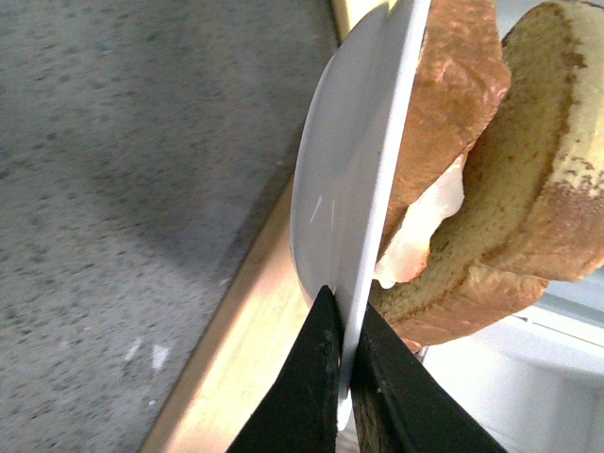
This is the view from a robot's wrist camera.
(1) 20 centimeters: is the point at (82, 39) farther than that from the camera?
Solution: nope
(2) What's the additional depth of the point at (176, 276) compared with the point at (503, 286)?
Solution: 8.0 centimeters
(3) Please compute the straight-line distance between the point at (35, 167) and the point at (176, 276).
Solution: 8.3 centimeters
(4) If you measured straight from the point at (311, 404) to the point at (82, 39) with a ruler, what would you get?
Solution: 13.0 centimeters
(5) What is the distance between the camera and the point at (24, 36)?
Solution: 10.7 centimeters
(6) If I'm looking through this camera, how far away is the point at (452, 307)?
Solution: 11.4 centimeters
